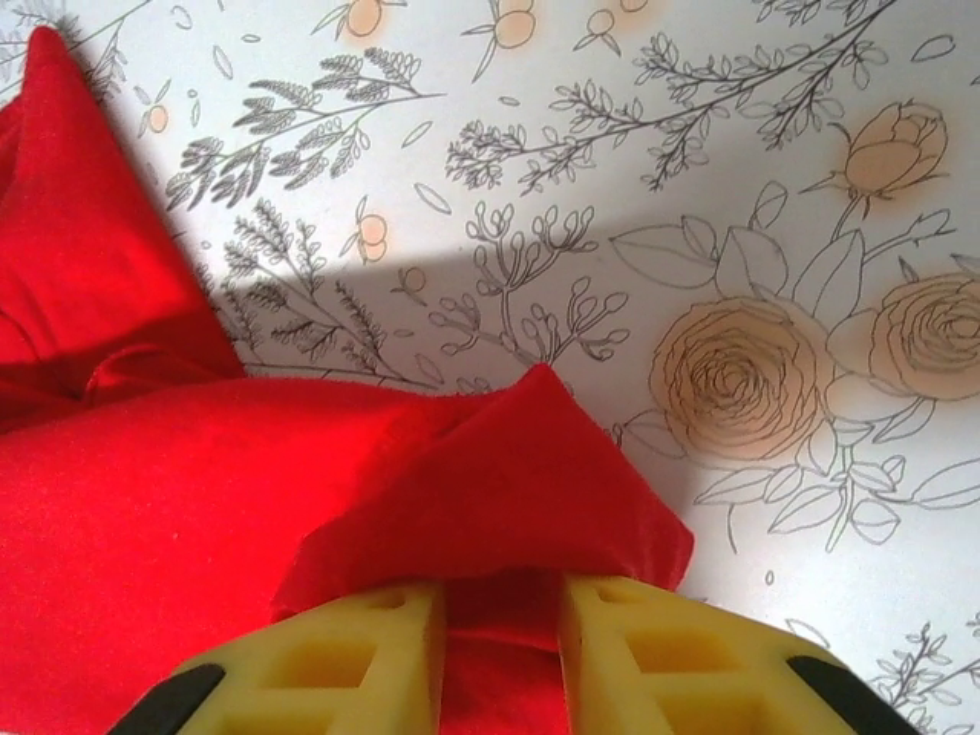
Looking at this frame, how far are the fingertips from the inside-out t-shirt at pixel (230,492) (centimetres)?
8.7
